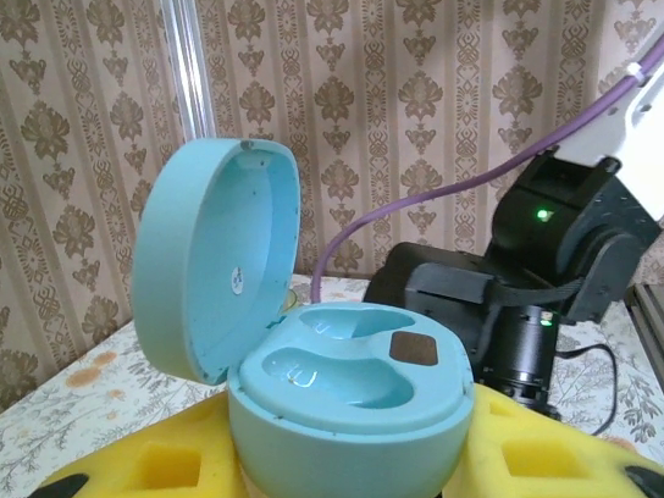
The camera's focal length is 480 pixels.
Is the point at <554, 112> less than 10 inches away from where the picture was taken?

No.

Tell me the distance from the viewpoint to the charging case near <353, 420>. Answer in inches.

~2.6 inches.

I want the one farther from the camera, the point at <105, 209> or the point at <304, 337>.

The point at <105, 209>.

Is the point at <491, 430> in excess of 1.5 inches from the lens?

Yes.

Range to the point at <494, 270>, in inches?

~11.1 inches.

